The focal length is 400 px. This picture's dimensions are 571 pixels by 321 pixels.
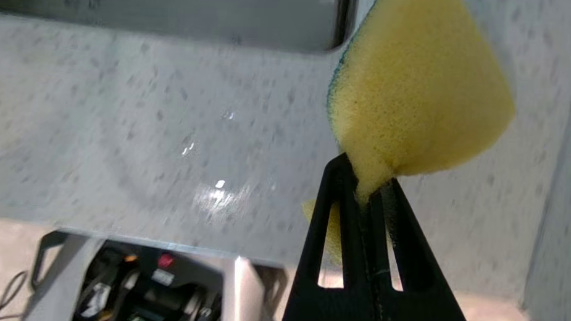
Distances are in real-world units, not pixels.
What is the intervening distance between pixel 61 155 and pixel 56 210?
2.7 centimetres

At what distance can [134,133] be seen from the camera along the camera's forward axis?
0.617ft

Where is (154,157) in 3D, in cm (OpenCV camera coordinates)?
(-6.0, -0.1, 18.8)

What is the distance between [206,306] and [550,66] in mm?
964

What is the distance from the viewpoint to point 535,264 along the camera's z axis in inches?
6.33

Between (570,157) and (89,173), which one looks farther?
(89,173)

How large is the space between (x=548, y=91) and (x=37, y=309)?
117.0 cm

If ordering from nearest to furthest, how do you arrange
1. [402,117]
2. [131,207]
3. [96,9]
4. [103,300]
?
[402,117] < [131,207] < [96,9] < [103,300]

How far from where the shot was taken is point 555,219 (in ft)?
0.50

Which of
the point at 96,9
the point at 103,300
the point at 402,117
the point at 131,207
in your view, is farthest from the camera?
the point at 103,300

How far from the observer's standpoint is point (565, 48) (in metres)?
0.15

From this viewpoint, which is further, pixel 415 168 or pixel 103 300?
pixel 103 300

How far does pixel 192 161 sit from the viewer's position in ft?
0.61

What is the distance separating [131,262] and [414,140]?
1.01 metres

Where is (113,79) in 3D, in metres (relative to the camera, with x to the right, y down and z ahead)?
(-0.078, -0.036, 0.189)

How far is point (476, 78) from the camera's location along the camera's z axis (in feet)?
0.40

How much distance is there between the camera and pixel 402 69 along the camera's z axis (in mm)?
115

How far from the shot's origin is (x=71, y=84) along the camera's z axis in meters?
0.19

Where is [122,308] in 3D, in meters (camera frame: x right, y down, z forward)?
(-0.390, 0.356, 0.961)

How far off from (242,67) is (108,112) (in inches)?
2.57

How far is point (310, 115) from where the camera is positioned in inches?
6.92

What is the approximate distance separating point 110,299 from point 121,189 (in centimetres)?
91.3

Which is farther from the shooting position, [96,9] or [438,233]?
[96,9]
